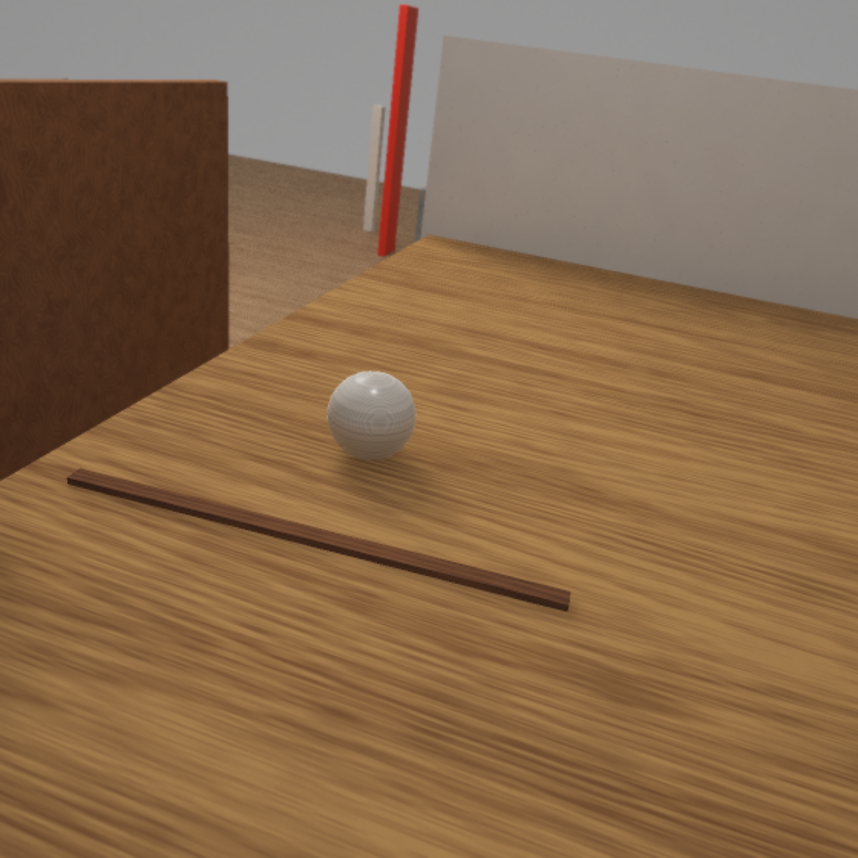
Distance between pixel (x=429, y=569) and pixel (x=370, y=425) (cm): 10.5
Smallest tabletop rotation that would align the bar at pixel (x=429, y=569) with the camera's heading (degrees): 80
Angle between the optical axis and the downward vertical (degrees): 63
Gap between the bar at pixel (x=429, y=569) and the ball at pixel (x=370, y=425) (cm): 7.0
